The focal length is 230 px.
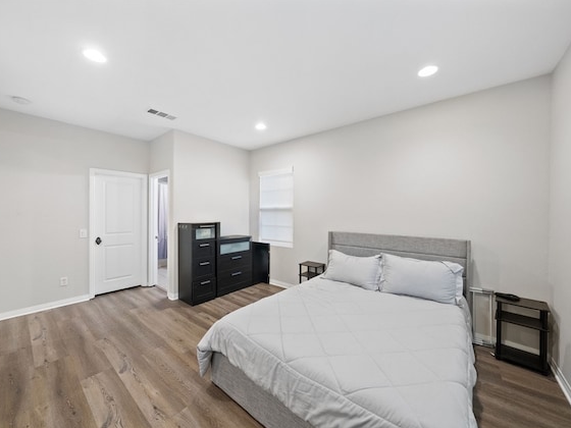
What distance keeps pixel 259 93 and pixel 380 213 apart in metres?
2.22

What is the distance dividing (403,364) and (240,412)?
1.19 meters

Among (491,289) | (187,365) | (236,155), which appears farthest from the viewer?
(236,155)

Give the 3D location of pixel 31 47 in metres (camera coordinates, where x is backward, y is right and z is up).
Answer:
(-1.83, -2.10, 1.38)

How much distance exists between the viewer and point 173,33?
1.72m

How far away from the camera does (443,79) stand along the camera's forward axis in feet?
7.83

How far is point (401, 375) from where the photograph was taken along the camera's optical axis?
4.17 ft

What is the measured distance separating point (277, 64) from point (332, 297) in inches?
91.4

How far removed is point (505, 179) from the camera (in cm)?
247

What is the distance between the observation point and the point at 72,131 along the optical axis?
350 cm

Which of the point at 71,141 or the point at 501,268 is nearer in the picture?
the point at 501,268

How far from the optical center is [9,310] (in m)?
2.95

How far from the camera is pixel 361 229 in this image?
3.44 m

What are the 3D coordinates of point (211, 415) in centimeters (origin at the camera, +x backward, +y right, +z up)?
(-161, -53, -142)

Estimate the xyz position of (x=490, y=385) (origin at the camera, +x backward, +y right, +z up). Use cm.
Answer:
(-197, 169, -142)

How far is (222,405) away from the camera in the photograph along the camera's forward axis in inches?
66.9

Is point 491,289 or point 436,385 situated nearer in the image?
point 436,385

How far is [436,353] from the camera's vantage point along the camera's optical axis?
149cm

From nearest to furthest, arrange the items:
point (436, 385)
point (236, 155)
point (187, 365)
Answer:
1. point (436, 385)
2. point (187, 365)
3. point (236, 155)

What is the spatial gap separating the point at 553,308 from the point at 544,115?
1.81 metres

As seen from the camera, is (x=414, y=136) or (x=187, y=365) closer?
(x=187, y=365)

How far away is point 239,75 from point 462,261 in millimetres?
3087

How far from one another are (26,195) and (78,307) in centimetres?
175
